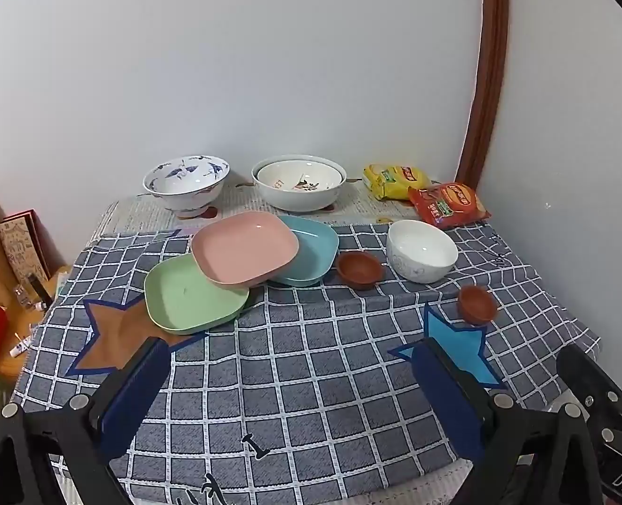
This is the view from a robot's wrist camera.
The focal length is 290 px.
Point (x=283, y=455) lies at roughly two hundred thirty-seven millimetres from the camera.
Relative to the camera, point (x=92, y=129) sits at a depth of four hundred eighty-seven millimetres.
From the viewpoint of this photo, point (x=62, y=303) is three hundred twenty-one millimetres away.
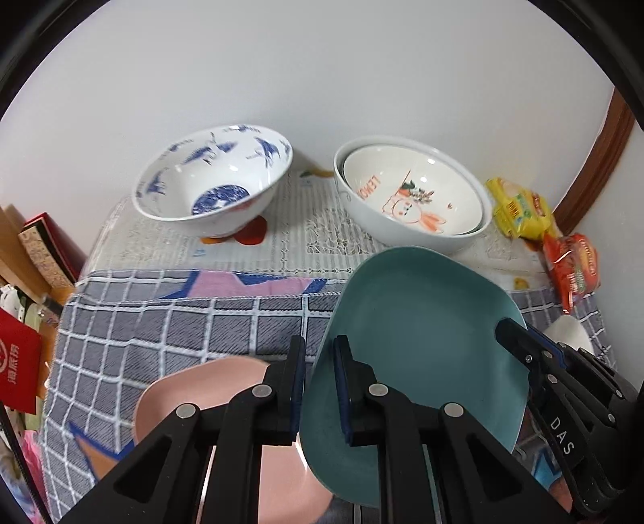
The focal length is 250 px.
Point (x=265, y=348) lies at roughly one hundred ninety-seven millimetres from the camera.
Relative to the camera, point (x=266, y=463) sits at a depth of one hundred fifty millimetres.
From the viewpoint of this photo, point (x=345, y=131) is three hundred three millimetres away.
